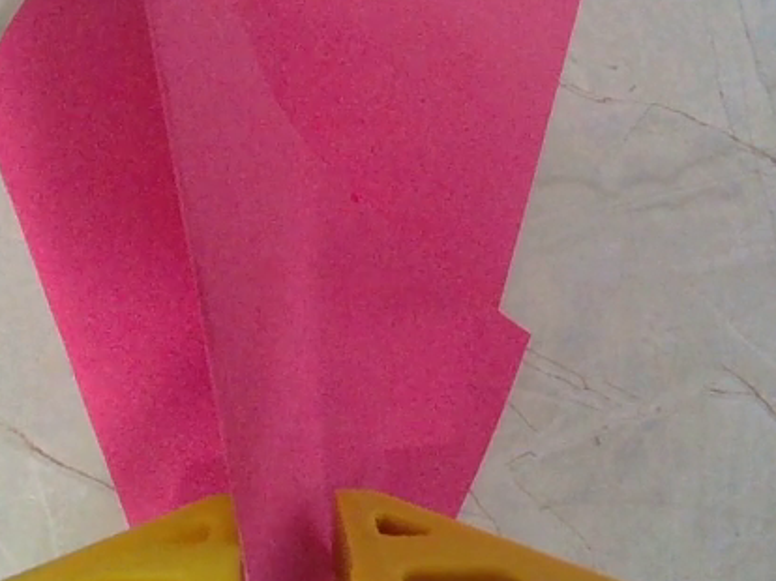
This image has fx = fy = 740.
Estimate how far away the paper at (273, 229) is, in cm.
12.4
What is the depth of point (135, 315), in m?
0.114
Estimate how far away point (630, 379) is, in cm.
12.5
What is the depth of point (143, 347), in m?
0.113
